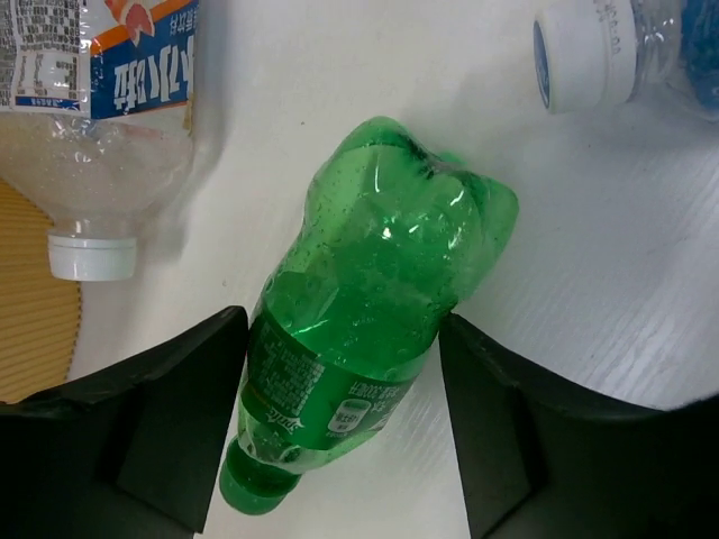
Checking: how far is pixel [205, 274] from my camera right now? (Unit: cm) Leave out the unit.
20.1
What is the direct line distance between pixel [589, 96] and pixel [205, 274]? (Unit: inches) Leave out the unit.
6.5
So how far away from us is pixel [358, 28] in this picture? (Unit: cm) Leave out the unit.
17.1
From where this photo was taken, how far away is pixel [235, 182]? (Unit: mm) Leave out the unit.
192
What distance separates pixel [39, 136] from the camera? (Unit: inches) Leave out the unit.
5.6
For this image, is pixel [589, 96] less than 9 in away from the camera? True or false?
True
